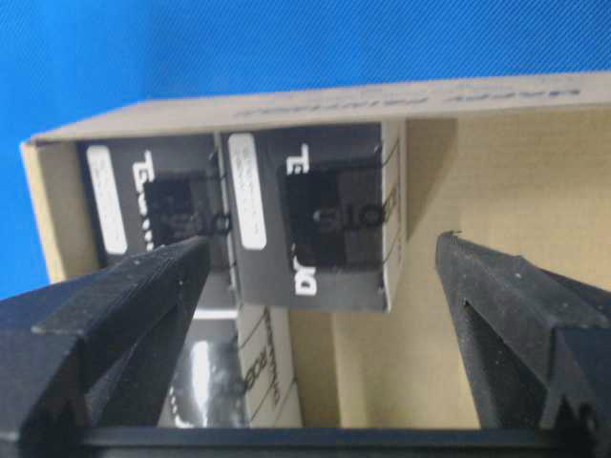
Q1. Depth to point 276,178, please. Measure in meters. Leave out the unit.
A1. 0.180

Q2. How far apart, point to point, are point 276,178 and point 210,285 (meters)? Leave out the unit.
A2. 0.044

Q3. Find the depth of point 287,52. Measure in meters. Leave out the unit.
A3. 0.221

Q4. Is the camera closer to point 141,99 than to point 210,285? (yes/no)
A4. no

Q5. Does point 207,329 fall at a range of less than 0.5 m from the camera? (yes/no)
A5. yes

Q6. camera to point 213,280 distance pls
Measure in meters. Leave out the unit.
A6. 0.198

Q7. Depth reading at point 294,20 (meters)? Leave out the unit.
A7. 0.217

